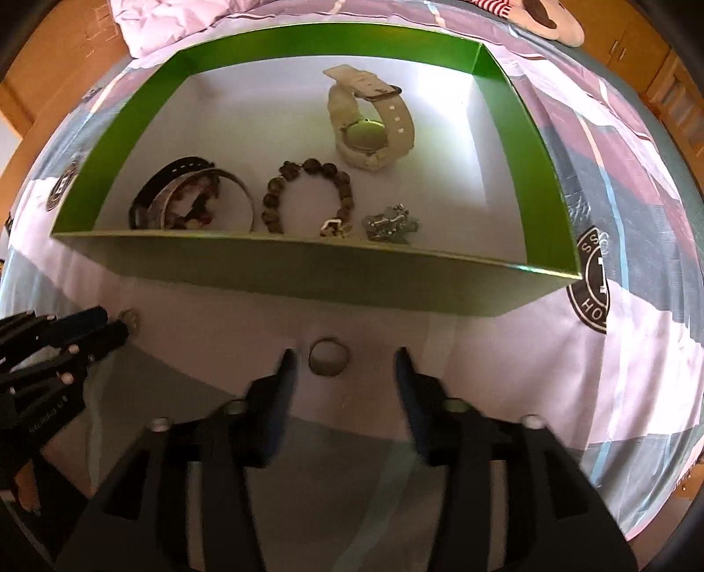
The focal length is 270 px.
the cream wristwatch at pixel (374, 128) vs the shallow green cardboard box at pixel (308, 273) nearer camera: The shallow green cardboard box.
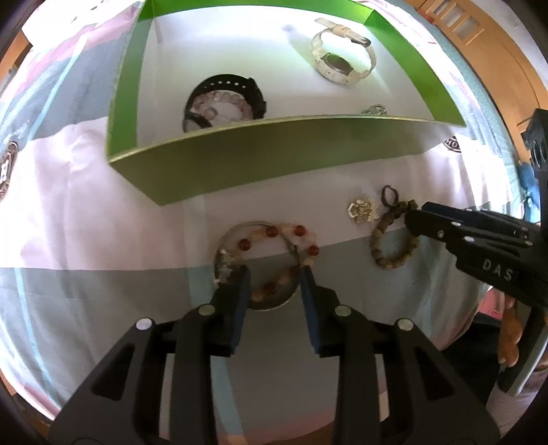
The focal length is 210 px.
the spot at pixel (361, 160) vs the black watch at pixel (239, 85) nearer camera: The black watch at pixel (239, 85).
